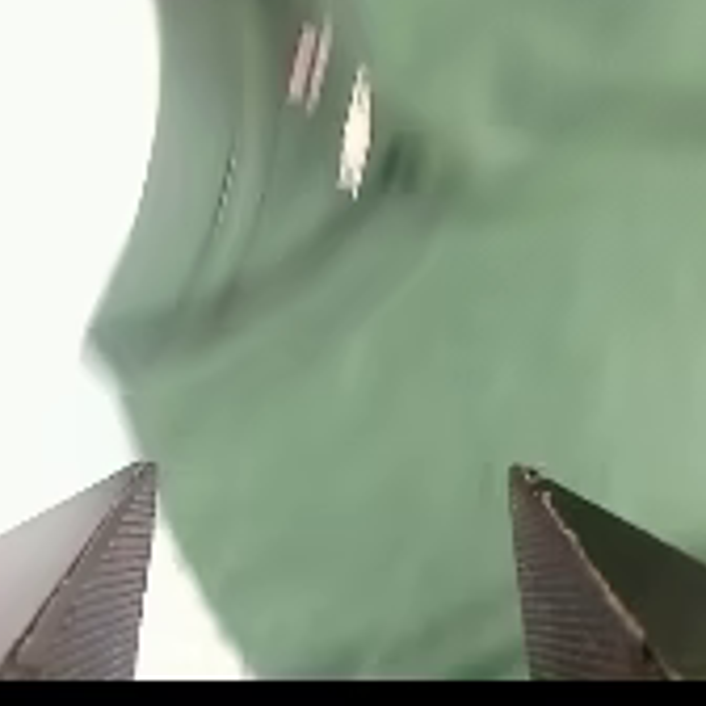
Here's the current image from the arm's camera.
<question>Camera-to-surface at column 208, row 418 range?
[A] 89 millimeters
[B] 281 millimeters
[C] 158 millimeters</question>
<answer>B</answer>
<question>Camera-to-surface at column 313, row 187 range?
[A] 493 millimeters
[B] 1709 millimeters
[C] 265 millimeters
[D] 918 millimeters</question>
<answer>C</answer>
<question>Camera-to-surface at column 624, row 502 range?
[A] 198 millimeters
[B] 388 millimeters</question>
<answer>B</answer>
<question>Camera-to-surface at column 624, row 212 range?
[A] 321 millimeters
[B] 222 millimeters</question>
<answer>A</answer>
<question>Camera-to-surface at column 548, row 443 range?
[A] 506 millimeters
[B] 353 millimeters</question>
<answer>B</answer>
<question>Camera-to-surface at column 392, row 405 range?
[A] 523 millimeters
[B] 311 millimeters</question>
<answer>B</answer>
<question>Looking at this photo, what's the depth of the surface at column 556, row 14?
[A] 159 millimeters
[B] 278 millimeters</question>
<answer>B</answer>
